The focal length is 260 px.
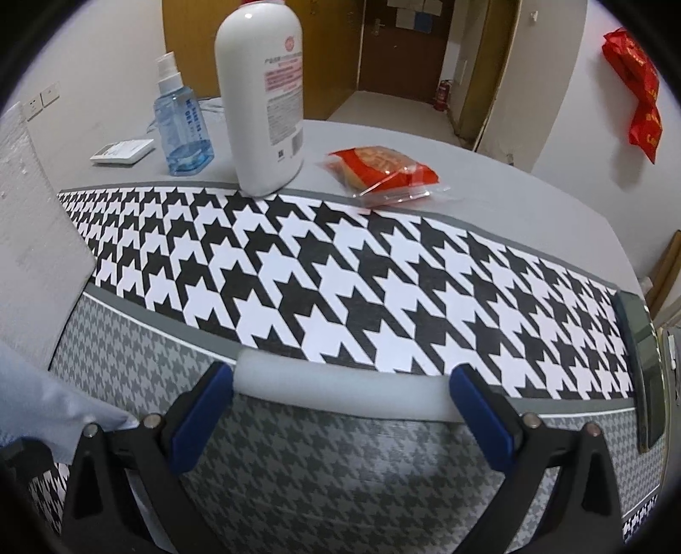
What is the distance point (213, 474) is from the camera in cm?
7.7

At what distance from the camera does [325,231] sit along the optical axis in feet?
0.492

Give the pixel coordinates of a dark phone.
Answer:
(641,366)

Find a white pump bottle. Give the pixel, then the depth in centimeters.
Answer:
[259, 98], 10.2 centimeters

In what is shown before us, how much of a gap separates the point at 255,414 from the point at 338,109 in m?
2.804

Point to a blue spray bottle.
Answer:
[181,124]

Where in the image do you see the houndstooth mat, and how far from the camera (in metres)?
[340,277], 0.133 metres

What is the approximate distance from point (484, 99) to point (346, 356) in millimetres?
2622

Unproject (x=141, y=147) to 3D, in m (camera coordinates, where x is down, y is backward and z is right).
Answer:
(-0.174, -0.212, -0.243)

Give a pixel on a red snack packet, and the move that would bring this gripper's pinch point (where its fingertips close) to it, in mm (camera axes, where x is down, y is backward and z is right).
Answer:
(383,170), offset (-115, -28, 27)

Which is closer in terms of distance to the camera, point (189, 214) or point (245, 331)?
point (245, 331)

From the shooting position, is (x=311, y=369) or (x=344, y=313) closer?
(x=311, y=369)

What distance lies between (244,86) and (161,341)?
13.6 cm

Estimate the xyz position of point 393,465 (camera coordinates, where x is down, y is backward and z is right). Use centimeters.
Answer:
(6.9, -8.5, 2.1)

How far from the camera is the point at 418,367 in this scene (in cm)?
10.9

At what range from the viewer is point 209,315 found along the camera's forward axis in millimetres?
117

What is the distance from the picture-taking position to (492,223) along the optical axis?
0.167 meters

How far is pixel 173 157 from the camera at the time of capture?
0.171m

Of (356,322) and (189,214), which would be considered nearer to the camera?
(356,322)

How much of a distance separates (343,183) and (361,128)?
115mm

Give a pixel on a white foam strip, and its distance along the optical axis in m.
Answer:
(340, 390), 0.096 m

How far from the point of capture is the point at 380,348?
0.371 ft

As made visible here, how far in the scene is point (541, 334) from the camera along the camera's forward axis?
0.389 feet
